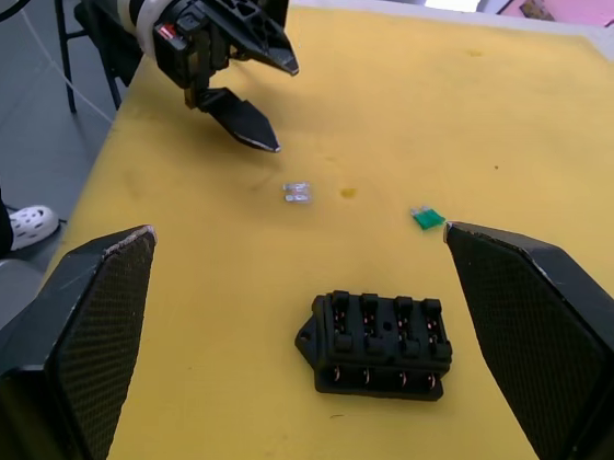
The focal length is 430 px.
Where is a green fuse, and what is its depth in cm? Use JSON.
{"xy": [428, 217], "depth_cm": 29.6}
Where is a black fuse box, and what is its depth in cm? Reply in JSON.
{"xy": [367, 343], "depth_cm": 20.1}
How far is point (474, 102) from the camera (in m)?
0.411
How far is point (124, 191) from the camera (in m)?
0.288
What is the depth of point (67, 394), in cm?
5.9
